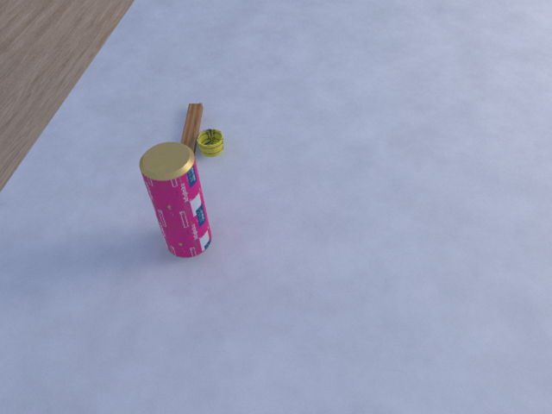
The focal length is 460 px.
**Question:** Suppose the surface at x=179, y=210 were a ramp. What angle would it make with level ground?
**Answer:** 90°

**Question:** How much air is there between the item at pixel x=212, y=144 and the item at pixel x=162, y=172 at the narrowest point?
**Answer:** 11.7 cm

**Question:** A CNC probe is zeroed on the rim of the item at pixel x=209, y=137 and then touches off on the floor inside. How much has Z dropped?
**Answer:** 2.0 cm

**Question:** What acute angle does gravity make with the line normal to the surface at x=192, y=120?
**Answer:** 0°

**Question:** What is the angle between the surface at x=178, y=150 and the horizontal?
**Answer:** 0°

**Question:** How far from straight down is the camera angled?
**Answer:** 41°

